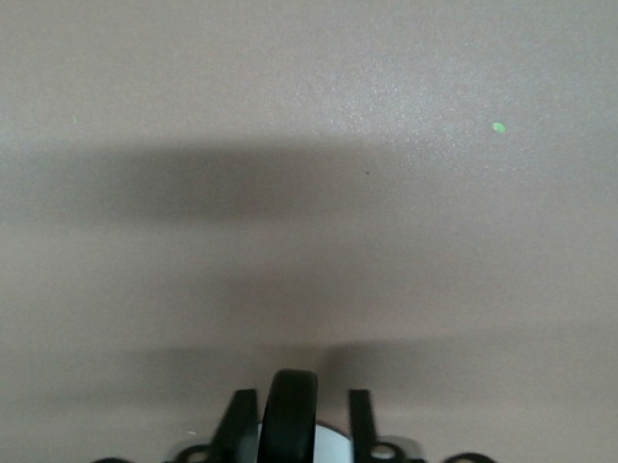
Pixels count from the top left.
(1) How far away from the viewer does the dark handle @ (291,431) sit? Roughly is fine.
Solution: 15 cm
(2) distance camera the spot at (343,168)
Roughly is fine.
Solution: 19 cm
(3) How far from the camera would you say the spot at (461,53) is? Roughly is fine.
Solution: 18 cm
